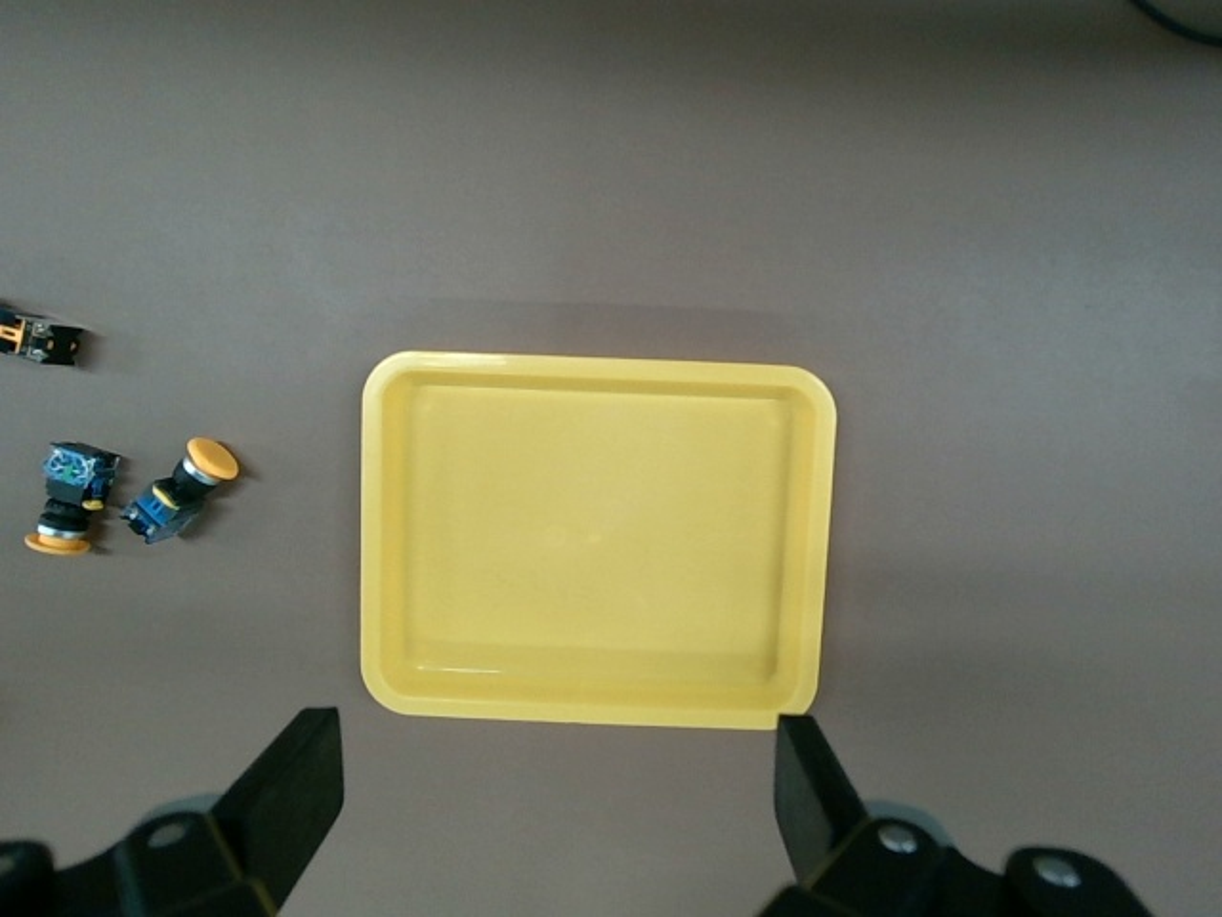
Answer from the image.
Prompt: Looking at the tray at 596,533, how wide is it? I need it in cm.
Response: ~33.0 centimeters

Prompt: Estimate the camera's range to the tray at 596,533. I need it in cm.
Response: ~55.4 centimeters

